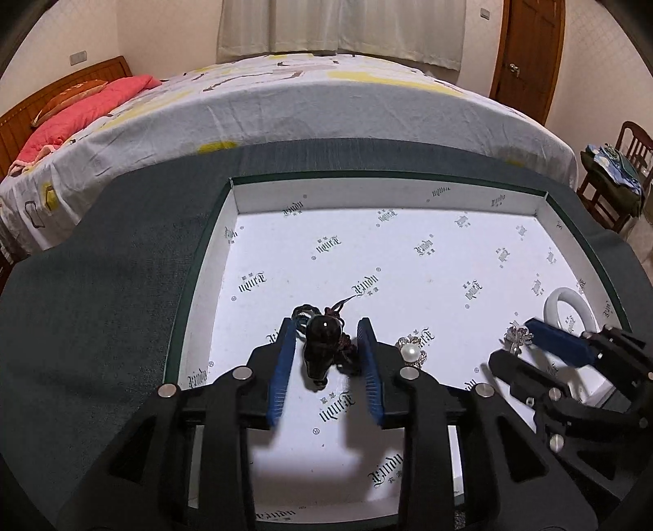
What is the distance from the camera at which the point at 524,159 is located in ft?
1.216

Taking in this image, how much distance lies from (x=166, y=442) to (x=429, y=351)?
13.0cm

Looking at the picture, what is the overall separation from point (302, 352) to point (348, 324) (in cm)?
3.0

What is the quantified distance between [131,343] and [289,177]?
0.541ft

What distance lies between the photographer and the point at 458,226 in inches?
7.71

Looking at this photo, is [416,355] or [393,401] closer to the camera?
[393,401]

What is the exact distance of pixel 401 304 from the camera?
0.484ft

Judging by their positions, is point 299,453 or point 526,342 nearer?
point 299,453

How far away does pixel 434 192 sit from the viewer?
7.77 inches

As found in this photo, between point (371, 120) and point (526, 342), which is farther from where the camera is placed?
point (371, 120)

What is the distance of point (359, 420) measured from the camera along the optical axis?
104 mm

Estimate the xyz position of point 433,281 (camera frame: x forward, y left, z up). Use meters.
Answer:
(0.158, -0.072, -0.012)

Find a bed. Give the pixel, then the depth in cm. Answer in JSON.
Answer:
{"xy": [326, 102], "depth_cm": 33.0}

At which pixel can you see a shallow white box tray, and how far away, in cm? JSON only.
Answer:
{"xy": [408, 191], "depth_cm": 19.7}

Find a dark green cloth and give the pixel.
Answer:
(102, 286)

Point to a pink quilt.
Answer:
(82, 110)

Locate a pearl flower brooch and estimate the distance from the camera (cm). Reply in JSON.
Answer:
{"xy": [411, 352], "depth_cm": 12.3}

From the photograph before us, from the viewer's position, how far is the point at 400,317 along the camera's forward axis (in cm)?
14.2

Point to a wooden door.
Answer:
[530,53]

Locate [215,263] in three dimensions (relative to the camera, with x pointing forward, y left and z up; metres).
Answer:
(0.148, 0.070, 0.000)

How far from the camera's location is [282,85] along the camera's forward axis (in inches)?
12.56

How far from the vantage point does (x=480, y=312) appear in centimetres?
14.2

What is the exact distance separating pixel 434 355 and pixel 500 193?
0.179 metres
